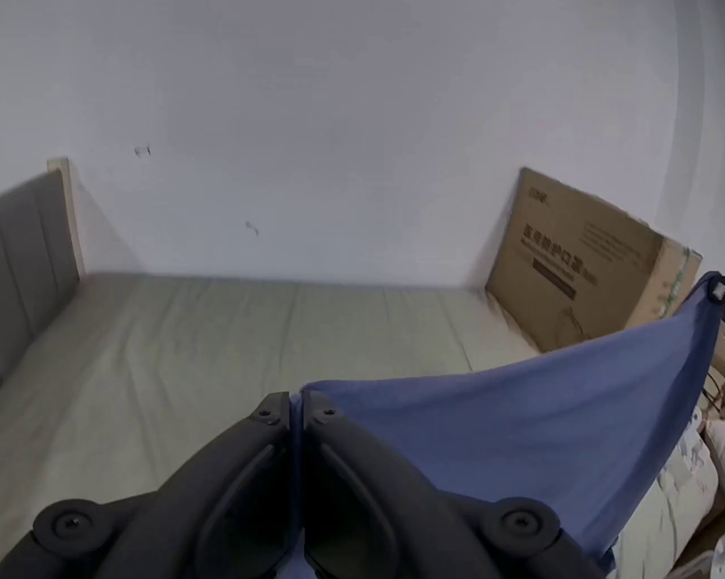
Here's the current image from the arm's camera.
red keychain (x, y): no red keychain in view
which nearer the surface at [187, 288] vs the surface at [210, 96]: the surface at [210, 96]
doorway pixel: not in view
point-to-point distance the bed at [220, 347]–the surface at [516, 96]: 121cm
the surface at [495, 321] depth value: 107cm
